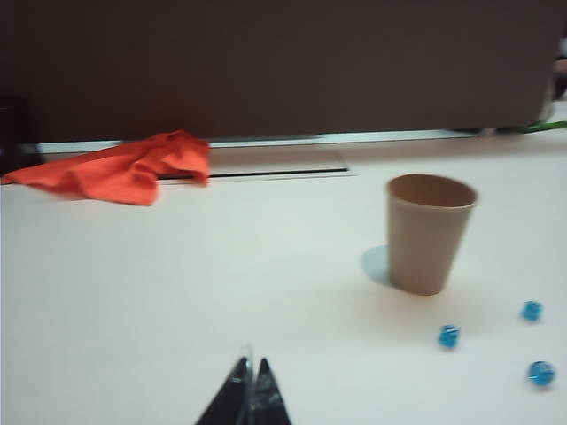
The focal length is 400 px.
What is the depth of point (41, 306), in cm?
34.4
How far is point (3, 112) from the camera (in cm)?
55.4
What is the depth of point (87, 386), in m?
0.274
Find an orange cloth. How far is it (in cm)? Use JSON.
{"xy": [124, 168], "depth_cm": 57.8}
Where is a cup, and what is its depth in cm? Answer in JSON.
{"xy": [429, 232], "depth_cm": 32.3}
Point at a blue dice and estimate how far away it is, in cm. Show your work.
Location: (449, 336)
Edge pixels: (445, 348), (452, 325)
Apparent span = sqrt((452 - 445)**2 + (348 - 325)**2) = 24 px
Real span ~ 1.8 cm
Distance from the camera = focal length * real span / apparent span = 400 * 1.8 / 24 = 30.0 cm
